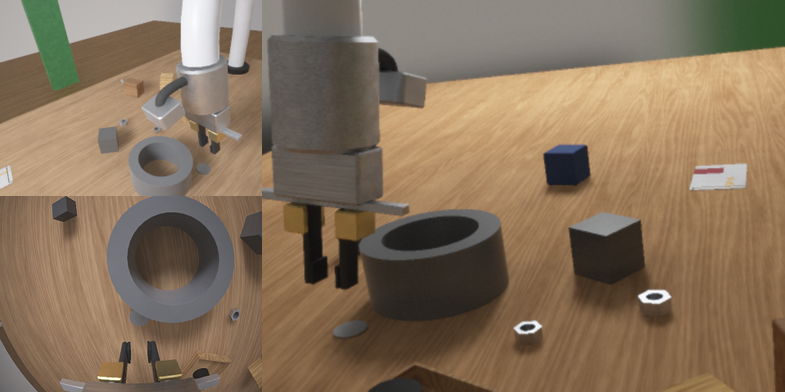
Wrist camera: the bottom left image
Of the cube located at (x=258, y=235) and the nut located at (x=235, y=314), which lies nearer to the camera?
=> Closer: the cube
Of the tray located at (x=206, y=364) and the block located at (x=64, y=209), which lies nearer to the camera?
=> Closer: the block
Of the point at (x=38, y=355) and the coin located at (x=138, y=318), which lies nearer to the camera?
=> Closer: the coin located at (x=138, y=318)
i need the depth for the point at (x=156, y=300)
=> Close to 105 mm.
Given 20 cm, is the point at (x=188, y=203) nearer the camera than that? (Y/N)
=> Y
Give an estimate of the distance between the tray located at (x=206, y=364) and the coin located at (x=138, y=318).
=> Straight line: 148 mm.
